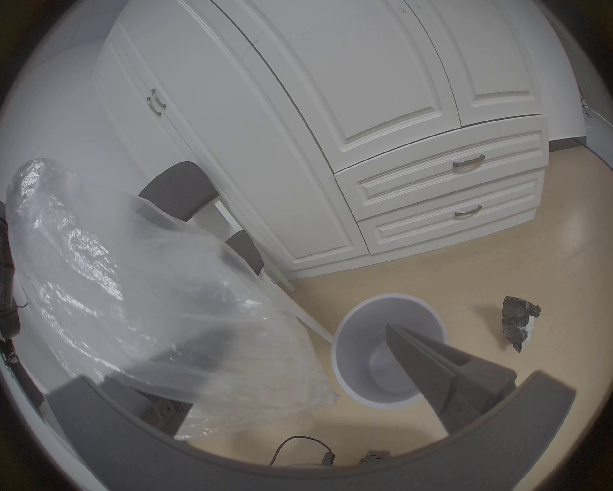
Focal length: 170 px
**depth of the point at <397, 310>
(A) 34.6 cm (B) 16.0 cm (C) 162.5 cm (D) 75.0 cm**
(A) 34.6 cm

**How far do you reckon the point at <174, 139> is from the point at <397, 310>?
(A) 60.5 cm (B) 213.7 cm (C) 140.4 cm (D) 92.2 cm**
(D) 92.2 cm

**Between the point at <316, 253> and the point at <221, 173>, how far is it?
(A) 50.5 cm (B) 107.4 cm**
(A) 50.5 cm

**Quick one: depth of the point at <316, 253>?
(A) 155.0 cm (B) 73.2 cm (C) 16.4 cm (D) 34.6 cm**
(B) 73.2 cm

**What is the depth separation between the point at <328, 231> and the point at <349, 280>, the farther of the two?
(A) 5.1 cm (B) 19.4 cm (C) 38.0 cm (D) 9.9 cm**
(D) 9.9 cm

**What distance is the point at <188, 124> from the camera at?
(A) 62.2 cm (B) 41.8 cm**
(B) 41.8 cm

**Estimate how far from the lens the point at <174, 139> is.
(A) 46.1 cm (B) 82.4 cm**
(A) 46.1 cm

